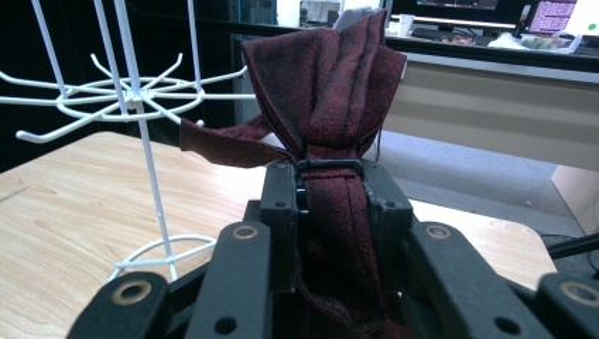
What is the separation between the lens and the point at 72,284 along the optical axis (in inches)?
12.43

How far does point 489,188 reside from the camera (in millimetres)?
1785

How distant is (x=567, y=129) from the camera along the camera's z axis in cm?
129.5

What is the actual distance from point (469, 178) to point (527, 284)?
1.735m

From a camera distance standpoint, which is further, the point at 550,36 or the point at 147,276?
the point at 550,36

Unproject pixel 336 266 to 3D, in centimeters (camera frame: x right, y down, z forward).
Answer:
(1.1, 2.8, 8.7)

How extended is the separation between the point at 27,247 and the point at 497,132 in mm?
1632

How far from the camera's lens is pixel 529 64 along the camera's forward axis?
1.066 meters

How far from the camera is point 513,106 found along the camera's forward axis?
1.328m

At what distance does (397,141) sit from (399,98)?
86.1 cm

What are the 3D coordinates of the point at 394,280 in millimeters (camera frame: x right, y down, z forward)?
(25, 29, 80)

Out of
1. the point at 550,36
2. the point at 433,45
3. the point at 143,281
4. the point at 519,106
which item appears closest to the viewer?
the point at 143,281

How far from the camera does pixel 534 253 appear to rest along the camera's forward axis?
379 mm

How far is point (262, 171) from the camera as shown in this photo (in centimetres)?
51.7

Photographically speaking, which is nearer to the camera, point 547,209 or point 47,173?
point 47,173

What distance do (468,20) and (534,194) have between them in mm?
1067

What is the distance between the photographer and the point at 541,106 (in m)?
1.292

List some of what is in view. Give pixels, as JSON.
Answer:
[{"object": "hooks", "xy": [106, 99]}, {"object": "strap", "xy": [226, 144]}, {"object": "bow tie", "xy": [328, 92]}]
